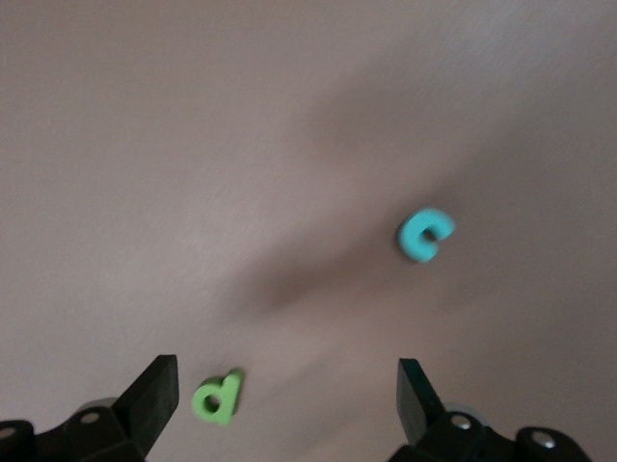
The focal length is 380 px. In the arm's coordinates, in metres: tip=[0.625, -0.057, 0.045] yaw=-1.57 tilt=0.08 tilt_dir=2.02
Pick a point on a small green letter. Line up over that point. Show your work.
Small green letter: pixel (219, 396)
Going straight down, the gripper lands at: (299, 334)
Gap right in the picture ~ -0.047 m
Gap up in the picture ~ -0.035 m
Picture right, in the arm's axes = (cos(yaw), sin(yaw)) = (cos(-1.57), sin(-1.57)) = (0.001, -1.000)
Picture up, in the arm's axes = (-sin(yaw), cos(yaw)) = (1.000, 0.001)
Move = gap right * picture right + gap up * picture up = -0.047 * (0.001, -1.000) + (-0.035) * (1.000, 0.001) = (-0.035, 0.047) m
New position = tip + move = (0.625, -0.057) + (-0.035, 0.047) = (0.590, -0.010) m
Distance to move = sqrt((-0.035)**2 + 0.047**2) = 0.059 m
Lined up before moving (within 0.02 m)? 0.059 >= 0.02, so no
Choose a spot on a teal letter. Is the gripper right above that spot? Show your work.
Teal letter: pixel (426, 235)
Going straight down, the gripper lands at: (299, 334)
Gap right in the picture ~ 0.070 m
Gap up in the picture ~ 0.056 m
Picture right, in the arm's axes = (cos(yaw), sin(yaw)) = (cos(-1.57), sin(-1.57)) = (0.001, -1.000)
Picture up, in the arm's axes = (-sin(yaw), cos(yaw)) = (1.000, 0.001)
Move = gap right * picture right + gap up * picture up = 0.070 * (0.001, -1.000) + 0.056 * (1.000, 0.001) = (0.056, -0.070) m
New position = tip + move = (0.625, -0.057) + (0.056, -0.070) = (0.681, -0.127) m
Distance to move = sqrt(0.056**2 + (-0.070)**2) = 0.090 m
Lined up (within 0.02 m)? 0.090 >= 0.02, so no
